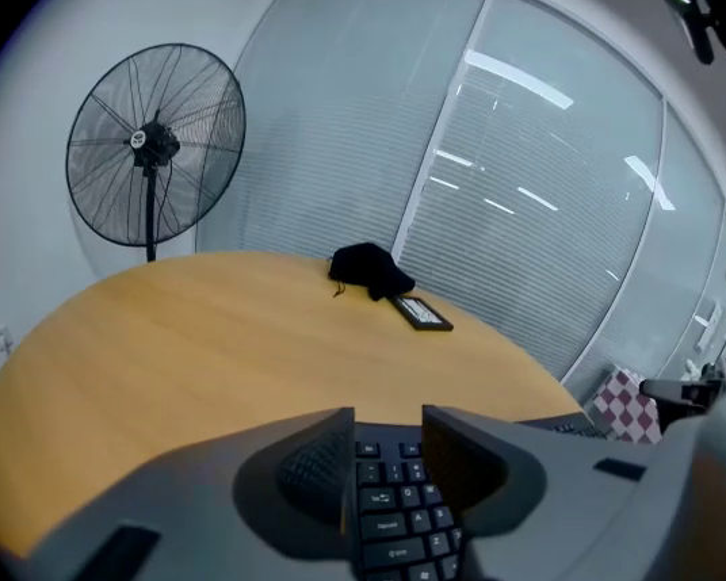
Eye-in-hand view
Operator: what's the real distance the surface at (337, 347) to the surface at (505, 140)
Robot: 88.3 centimetres.
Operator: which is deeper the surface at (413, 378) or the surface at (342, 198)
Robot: The surface at (342, 198).
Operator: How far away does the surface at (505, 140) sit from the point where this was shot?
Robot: 55.5 centimetres.
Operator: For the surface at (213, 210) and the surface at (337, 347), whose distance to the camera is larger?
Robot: The surface at (213, 210).
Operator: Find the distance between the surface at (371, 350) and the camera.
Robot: 30.2 centimetres.
